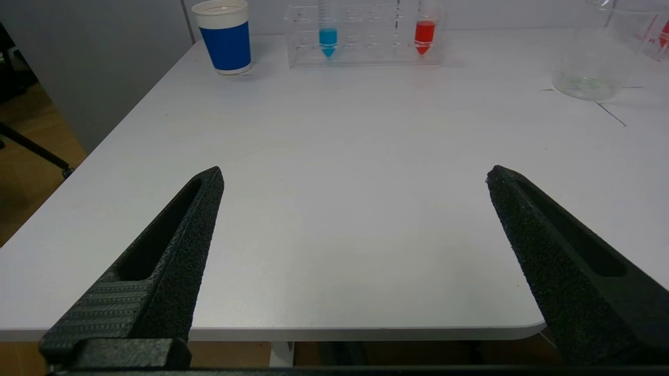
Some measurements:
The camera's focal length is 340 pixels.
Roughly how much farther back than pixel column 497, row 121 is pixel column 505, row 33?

242 mm

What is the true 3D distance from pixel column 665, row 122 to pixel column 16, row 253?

655 mm

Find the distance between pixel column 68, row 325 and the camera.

63 mm

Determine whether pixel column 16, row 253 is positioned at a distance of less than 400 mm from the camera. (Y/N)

Y

